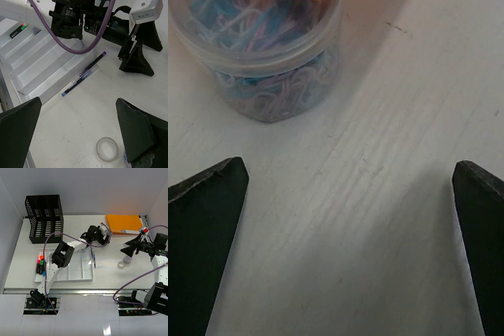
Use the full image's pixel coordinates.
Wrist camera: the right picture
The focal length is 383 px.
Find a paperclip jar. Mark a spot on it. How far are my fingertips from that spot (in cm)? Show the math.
Where the fingertips would meet: at (348, 169), depth: about 14.9 cm
Paperclip jar: at (257, 54), depth: about 12.4 cm
Ahead = object depth - fingertip depth = 12.4 - 14.9 = -2.5 cm
Right of the fingertips: about -2.8 cm
Down from the fingertips: about -4.0 cm
Distance = sqrt(ahead^2 + right^2 + down^2) = sqrt((-2.5)^2 + (-2.8)^2 + (-4.0)^2) = 5.5 cm
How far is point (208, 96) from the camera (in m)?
0.165
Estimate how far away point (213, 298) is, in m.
0.121
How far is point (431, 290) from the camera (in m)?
0.144
